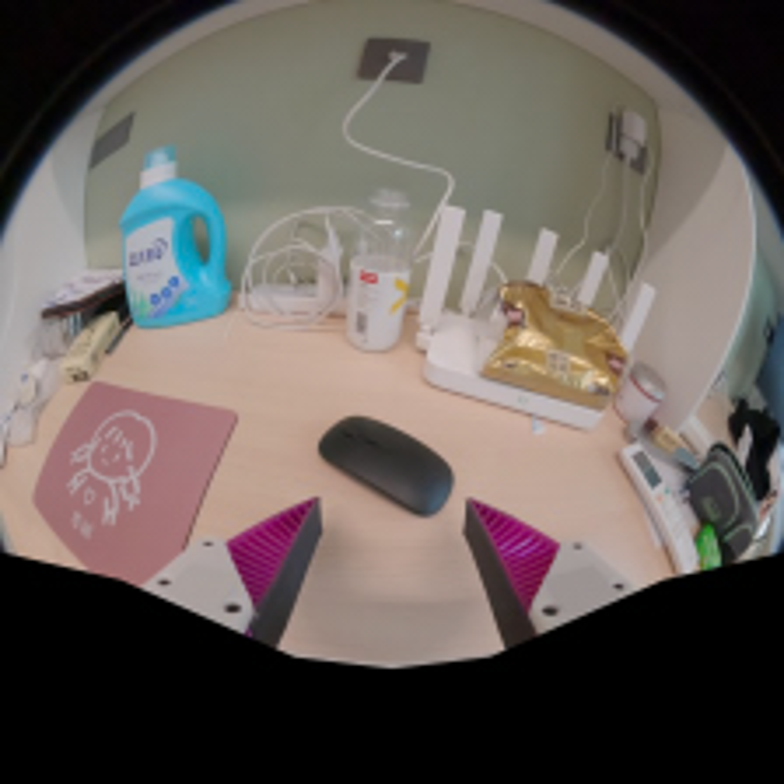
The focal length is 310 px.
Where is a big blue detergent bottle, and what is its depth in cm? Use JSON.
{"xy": [166, 278], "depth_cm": 31.0}
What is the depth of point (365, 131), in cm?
29.4
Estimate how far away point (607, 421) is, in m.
0.330
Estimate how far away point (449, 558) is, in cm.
19.2
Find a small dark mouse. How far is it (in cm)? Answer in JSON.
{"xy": [379, 456], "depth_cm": 22.4}
